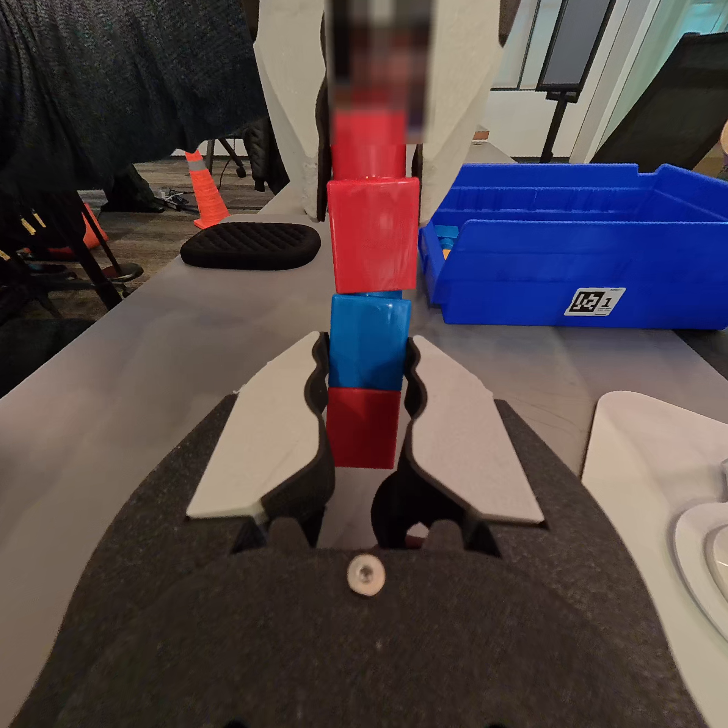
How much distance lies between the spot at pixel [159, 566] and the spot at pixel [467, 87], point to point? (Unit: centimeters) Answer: 15.0 centimeters
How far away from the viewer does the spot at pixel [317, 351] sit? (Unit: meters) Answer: 0.114 meters
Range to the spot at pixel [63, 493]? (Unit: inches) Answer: 7.2 inches
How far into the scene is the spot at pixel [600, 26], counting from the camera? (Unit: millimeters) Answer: 1089 millimeters
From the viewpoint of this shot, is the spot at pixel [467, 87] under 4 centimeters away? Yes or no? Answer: no
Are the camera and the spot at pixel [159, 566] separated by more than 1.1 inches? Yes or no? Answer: yes
